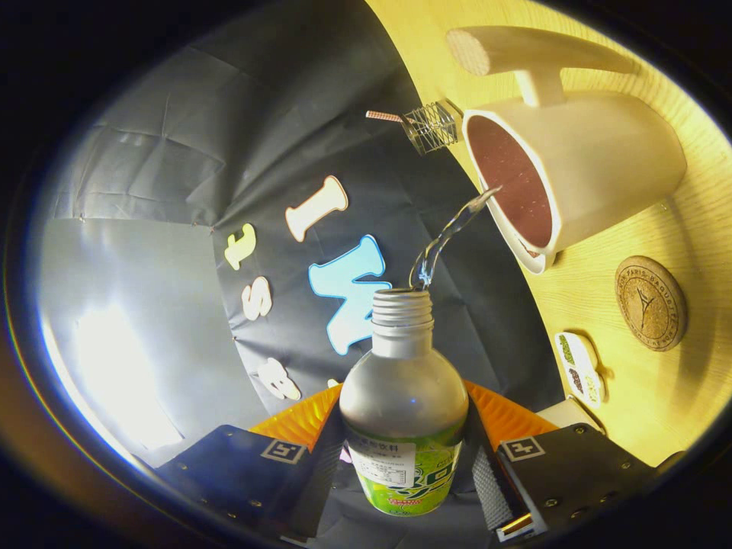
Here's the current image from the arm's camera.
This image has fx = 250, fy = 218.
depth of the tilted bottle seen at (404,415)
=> About 8.5 centimetres from the camera.
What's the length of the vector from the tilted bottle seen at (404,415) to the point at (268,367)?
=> 106.4 centimetres or so.
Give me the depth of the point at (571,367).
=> 24.8 centimetres or so.
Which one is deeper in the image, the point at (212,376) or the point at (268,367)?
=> Probably the point at (212,376).
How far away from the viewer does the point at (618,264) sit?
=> It's about 11.4 centimetres away.
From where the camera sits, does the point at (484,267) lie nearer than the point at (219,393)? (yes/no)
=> Yes.
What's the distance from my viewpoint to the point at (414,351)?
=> It's roughly 10.0 centimetres from the lens.
